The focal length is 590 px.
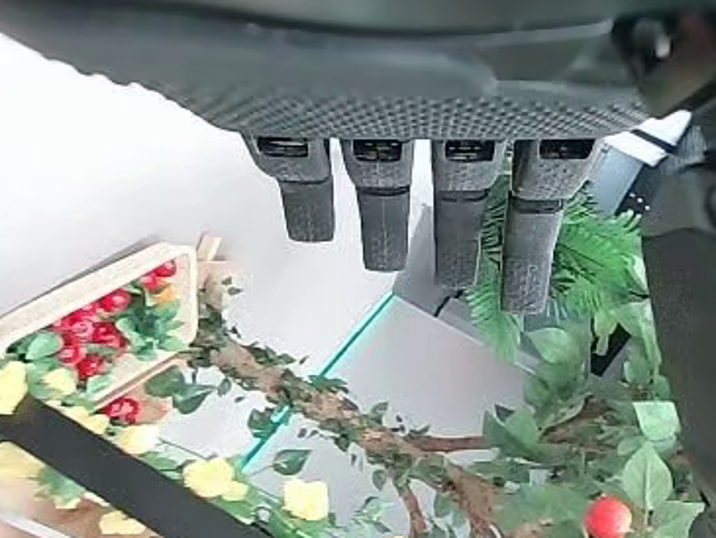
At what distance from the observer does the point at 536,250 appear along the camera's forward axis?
150mm

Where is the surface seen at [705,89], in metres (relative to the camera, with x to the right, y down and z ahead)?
(0.032, -0.017, 0.055)

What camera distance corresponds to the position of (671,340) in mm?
82

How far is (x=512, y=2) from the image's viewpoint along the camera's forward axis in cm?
5.0

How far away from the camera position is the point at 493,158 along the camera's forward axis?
0.401 feet

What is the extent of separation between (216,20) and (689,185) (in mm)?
50

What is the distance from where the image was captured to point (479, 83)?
6.2 cm

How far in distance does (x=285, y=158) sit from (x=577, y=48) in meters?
0.082

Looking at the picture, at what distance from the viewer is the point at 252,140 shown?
11.7 cm

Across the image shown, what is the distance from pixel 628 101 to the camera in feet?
0.204

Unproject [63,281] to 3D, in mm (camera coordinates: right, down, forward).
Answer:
(-568, 29, 1217)

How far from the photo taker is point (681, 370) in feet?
0.268

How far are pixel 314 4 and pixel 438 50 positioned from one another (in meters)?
0.012

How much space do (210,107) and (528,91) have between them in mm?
36

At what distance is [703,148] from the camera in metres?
0.059

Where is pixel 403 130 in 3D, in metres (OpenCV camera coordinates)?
(0.006, -0.018, 0.080)

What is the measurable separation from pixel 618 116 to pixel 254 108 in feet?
0.138

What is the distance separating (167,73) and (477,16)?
0.104 feet
